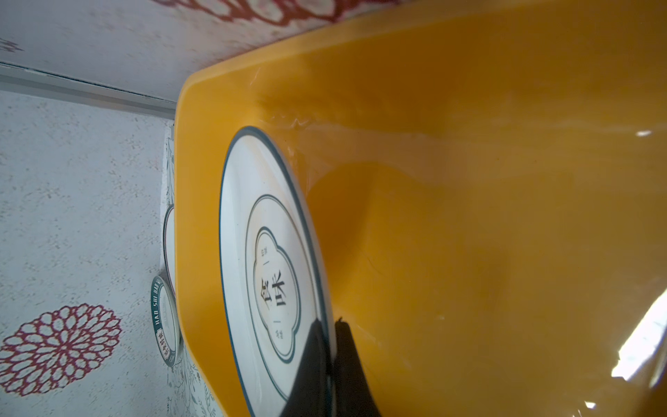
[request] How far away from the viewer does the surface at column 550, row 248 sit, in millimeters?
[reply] I'd say 105 mm.
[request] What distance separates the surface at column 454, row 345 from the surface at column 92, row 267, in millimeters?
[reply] That's roughly 653 mm.
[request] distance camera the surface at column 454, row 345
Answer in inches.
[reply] About 5.3 in from the camera.
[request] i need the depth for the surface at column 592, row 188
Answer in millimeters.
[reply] 94 mm, roughly.
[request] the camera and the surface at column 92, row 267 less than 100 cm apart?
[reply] yes
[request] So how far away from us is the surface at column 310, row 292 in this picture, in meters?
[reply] Approximately 0.119 m.
